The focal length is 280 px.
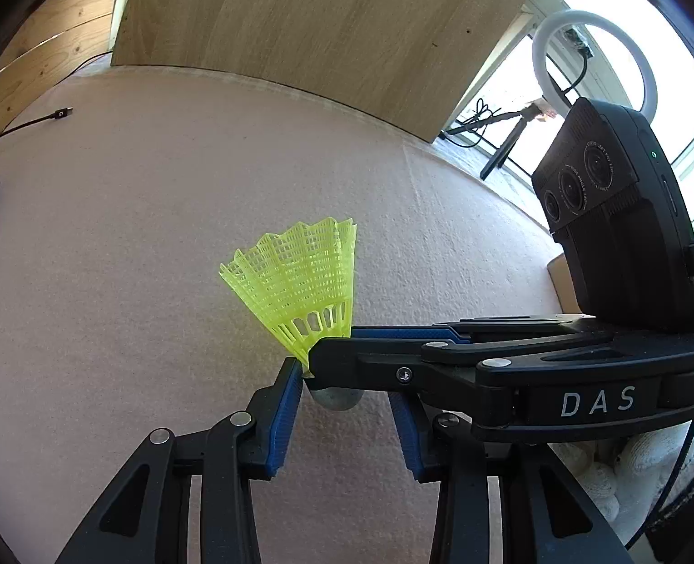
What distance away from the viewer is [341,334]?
116 mm

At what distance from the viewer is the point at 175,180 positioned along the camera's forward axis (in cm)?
16.7

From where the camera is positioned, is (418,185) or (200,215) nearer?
(200,215)

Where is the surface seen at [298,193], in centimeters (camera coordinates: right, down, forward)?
(-3.8, -7.0, 21.1)

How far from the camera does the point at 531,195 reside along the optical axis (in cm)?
60.5

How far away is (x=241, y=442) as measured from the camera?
0.064 meters

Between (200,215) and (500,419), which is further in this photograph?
(200,215)

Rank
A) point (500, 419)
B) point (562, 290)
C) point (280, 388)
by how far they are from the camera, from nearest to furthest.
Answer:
point (500, 419)
point (280, 388)
point (562, 290)

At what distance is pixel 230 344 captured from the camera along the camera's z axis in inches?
5.28

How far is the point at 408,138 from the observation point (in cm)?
38.0

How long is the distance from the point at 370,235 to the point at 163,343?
6.58 inches

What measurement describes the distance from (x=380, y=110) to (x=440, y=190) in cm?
16.3

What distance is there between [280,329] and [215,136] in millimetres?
201

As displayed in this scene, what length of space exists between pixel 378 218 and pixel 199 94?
25.3 cm

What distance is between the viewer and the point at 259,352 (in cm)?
13.9

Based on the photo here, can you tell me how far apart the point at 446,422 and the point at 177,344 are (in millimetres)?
126

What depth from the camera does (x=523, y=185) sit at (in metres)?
0.613

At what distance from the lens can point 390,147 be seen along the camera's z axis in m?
0.327

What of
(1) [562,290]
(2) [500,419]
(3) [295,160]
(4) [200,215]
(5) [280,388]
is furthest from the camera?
(1) [562,290]

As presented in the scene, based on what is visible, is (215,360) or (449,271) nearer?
(215,360)

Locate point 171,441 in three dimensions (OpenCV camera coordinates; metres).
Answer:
(-0.050, 0.044, 0.058)

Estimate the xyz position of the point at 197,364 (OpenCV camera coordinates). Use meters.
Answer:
(-0.074, 0.041, 0.121)

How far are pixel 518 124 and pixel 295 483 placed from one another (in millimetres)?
594
